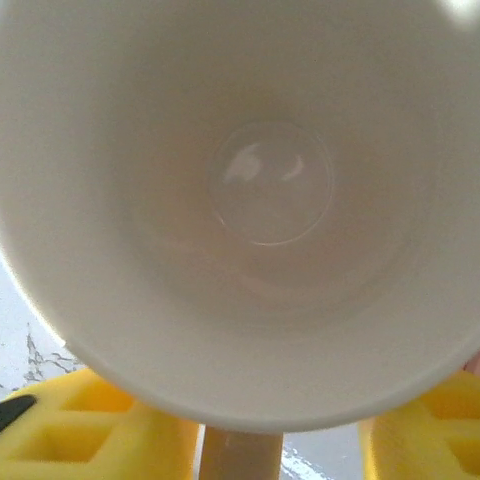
Sideways distance, fingertips to the white mug? Roughly is fine. Don't use digits. two millimetres to the left
Along the gripper's pointing direction, how far is the fingertip plane from the white mug? Roughly is fine. Don't use digits. fifty-one millimetres
up or down, tool frame, gripper line to the white mug, how far
Roughly is fine. Don't use digits. sixteen millimetres up
